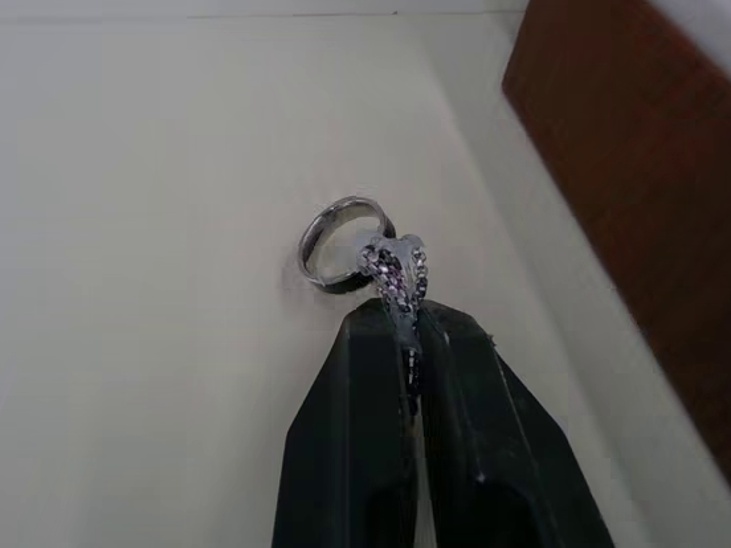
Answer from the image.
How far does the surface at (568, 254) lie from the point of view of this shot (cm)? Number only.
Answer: 13.6
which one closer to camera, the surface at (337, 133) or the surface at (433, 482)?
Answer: surface at (433, 482)
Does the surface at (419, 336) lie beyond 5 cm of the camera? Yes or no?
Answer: Yes
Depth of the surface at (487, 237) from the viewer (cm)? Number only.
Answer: 13.9
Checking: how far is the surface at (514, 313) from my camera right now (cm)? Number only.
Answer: 12.4
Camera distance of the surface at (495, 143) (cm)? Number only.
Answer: 16.4
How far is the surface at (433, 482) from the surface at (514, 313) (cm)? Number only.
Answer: 6.0
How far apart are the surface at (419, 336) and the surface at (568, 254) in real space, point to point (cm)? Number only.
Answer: 6.7
